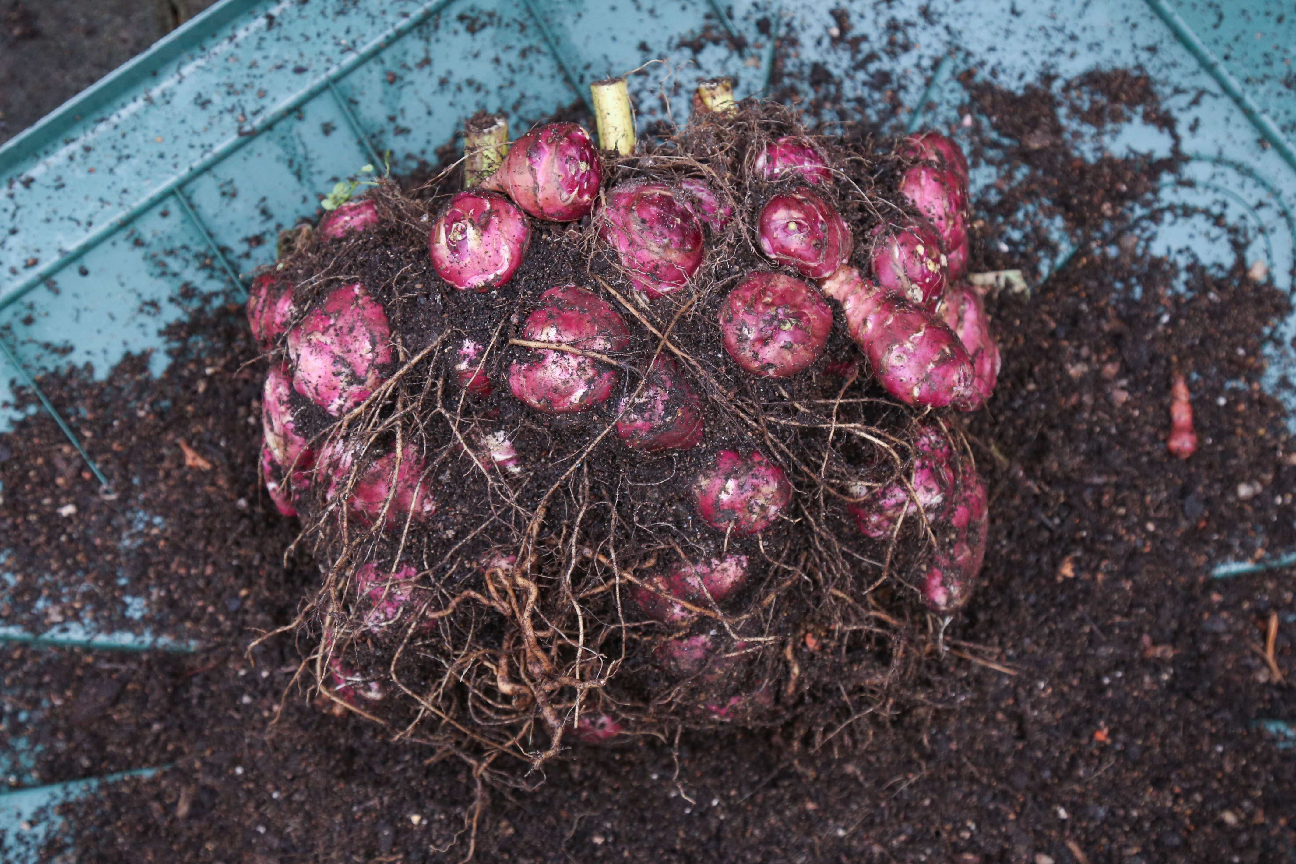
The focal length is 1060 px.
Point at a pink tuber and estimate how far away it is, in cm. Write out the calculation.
Position in the image: (903, 343)
Opposite edges: (832, 275), (967, 404)
Apparent size = sqrt((967 - 832)^2 + (404 - 275)^2) = 187 px
Real size ≈ 6.8 cm
Distance from the camera = focal length * real size / apparent size = 1060 * 6.8 / 187 = 38.5 cm
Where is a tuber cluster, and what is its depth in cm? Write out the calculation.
Position in the image: (631, 429)
Opposite edges: (284, 512), (989, 330)
Apparent size = sqrt((989 - 284)^2 + (512 - 330)^2) = 728 px
Real size ≈ 27.8 cm
Distance from the camera = focal length * real size / apparent size = 1060 * 27.8 / 728 = 40.5 cm
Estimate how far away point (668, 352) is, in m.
0.387
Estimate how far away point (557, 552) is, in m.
0.401
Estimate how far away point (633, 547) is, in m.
0.401
